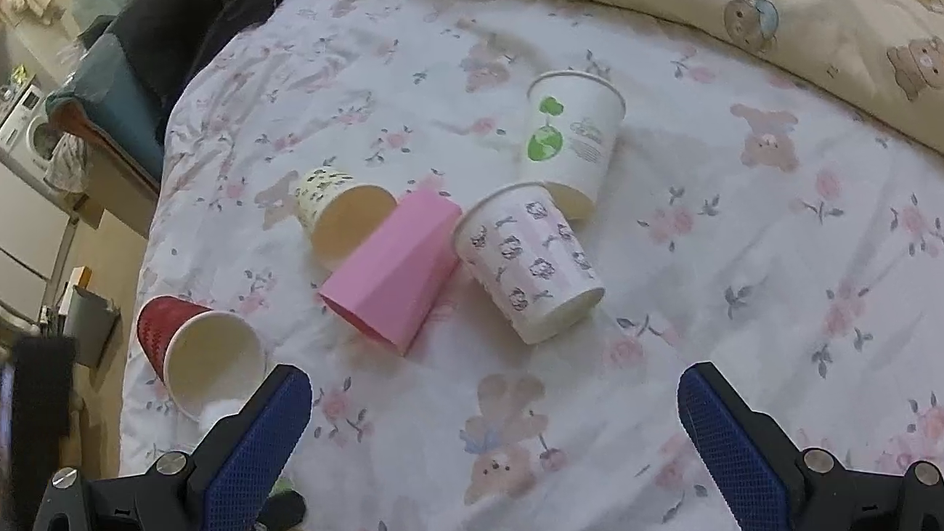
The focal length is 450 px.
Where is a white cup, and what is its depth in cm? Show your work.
Location: (574, 139)
Endpoints: (526, 130), (611, 156)
Span in pixels = √((611 - 526)² + (156 - 130)²) = 89 px
True span ≈ 5.7 cm
Distance = focal length · true span / span in pixels = 450 · 5.7 / 89 = 28.8 cm
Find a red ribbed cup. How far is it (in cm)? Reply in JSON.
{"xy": [197, 357], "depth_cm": 27.1}
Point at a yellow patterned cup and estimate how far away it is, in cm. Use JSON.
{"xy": [338, 212], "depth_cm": 28.8}
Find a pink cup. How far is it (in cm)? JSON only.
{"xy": [396, 277], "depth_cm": 25.7}
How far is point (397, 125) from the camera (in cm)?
41.0
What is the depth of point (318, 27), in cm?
57.5
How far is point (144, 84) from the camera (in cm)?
51.4
